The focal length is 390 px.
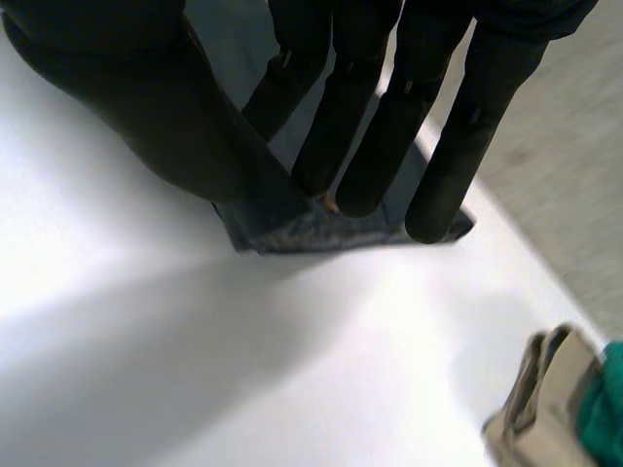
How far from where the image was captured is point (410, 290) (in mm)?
341

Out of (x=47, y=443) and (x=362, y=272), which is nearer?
(x=47, y=443)

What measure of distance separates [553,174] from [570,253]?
0.121 meters

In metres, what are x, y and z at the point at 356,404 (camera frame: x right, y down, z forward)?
(0.032, 0.115, 0.252)

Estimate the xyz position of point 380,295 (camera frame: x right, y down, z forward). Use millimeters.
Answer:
(59, 54, 317)

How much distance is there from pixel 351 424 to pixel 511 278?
1.036 feet

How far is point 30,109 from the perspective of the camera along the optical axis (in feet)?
0.789

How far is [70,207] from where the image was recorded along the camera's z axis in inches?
8.75

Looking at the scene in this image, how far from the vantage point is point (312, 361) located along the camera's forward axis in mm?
252

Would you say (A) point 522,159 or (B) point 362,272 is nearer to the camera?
(B) point 362,272

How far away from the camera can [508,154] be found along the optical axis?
1.972 feet

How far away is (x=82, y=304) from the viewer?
0.656 ft

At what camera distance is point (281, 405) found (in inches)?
8.88

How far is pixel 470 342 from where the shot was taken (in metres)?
0.351

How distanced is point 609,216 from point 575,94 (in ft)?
0.583

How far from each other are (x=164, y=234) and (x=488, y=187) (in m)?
0.551

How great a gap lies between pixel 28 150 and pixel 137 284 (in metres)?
0.105

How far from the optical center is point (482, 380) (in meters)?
0.330

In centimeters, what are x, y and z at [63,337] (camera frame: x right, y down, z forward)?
(-12.1, 5.3, 18.8)

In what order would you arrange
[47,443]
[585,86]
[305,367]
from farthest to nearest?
[585,86] → [305,367] → [47,443]

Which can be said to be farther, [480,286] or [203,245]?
[480,286]

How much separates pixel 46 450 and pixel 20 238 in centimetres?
10.5

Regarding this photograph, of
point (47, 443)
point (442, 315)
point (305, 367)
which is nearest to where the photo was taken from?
point (47, 443)
